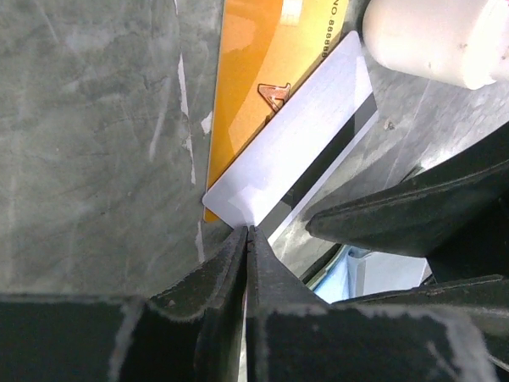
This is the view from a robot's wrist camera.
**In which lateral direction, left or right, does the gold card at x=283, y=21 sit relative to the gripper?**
right

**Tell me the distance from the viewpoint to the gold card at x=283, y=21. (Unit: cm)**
11.8cm

